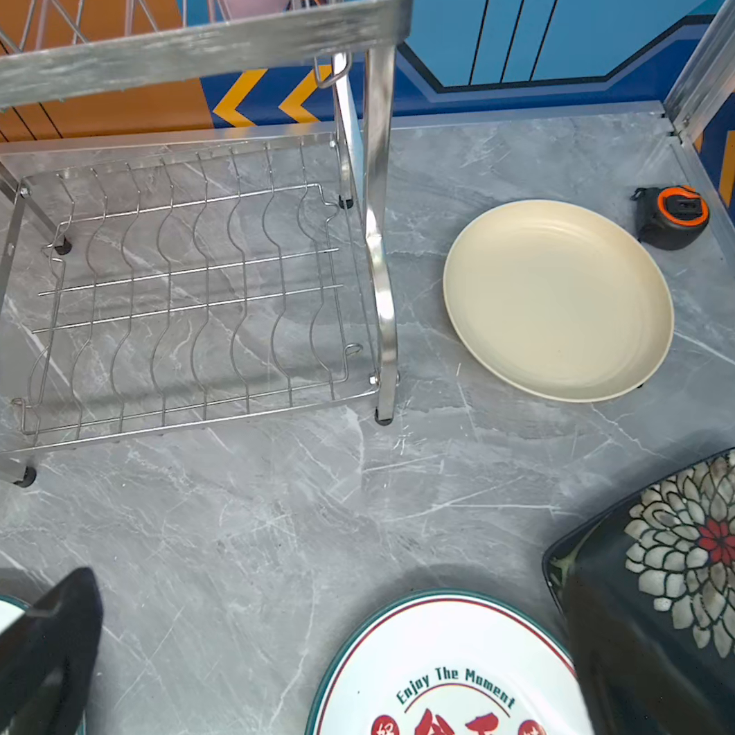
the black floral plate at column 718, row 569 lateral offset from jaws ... right 281 mm
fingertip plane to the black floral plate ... 160 mm
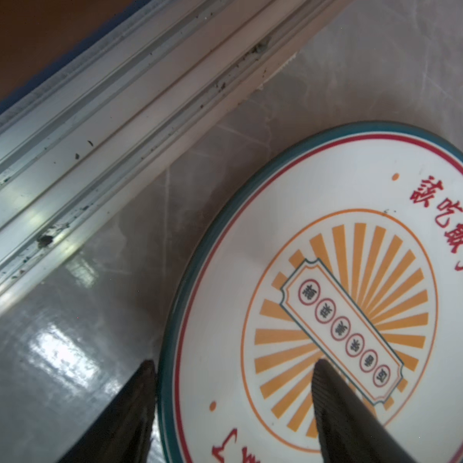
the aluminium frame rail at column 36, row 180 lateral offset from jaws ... left 76 mm
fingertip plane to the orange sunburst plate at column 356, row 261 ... 51 mm
